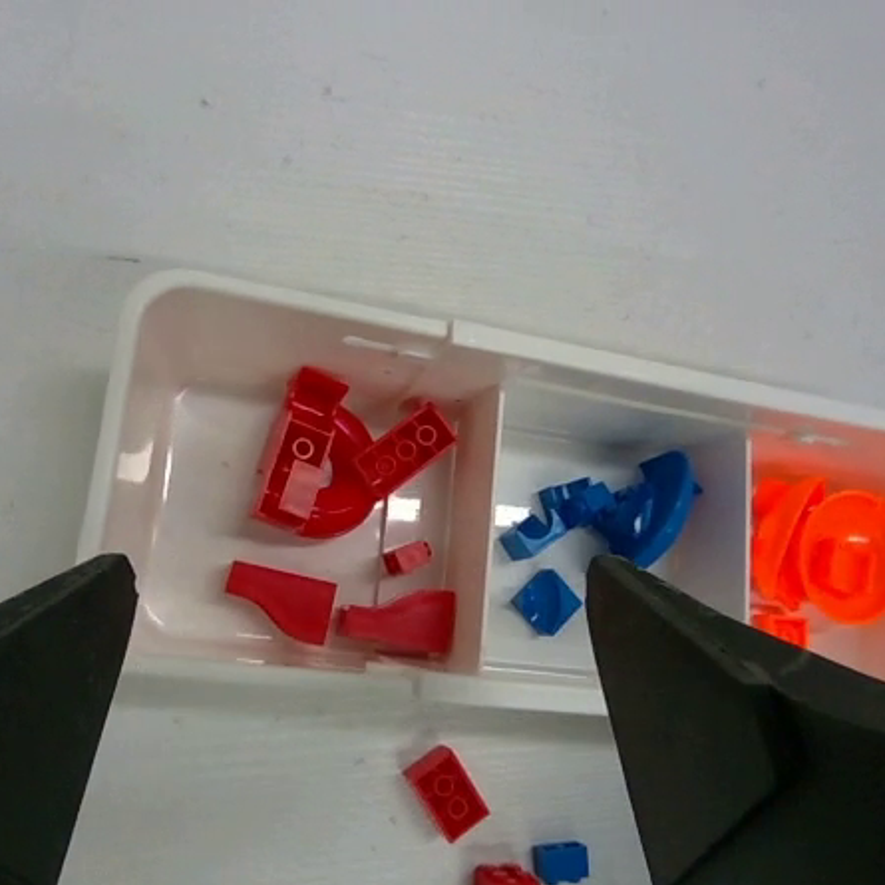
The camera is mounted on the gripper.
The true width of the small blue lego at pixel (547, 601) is eighteen millimetres.
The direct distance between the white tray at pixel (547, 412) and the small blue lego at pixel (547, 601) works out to sixty-two millimetres.
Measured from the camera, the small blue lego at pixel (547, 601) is two hundred fifty-five millimetres away.
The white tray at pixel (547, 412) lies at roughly two hundred forty-nine millimetres from the camera.
